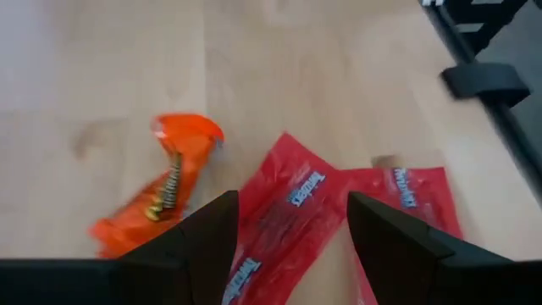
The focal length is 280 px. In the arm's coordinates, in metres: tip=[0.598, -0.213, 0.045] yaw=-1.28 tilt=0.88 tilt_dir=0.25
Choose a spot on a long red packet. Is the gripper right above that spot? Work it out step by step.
Long red packet: at (279, 224)
Where the gripper would land: (290, 226)
Error right in the picture: about -0.005 m
Error up in the picture: about 0.001 m
Picture right, in the arm's axes = (cos(yaw), sin(yaw)) = (cos(-1.28), sin(-1.28)) = (0.287, -0.958)
Picture up, in the arm's axes = (-sin(yaw), cos(yaw)) = (0.958, 0.287)
Move = error right * picture right + error up * picture up = -0.005 * (0.287, -0.958) + 0.001 * (0.958, 0.287) = (0.000, 0.005) m
Target = tip + move = (0.598, -0.213) + (0.000, 0.005) = (0.598, -0.208) m
Distance to move = sqrt(0.000^2 + 0.005^2) = 0.005 m
Lined up (within 0.02 m)? 0.005 < 0.02, so yes
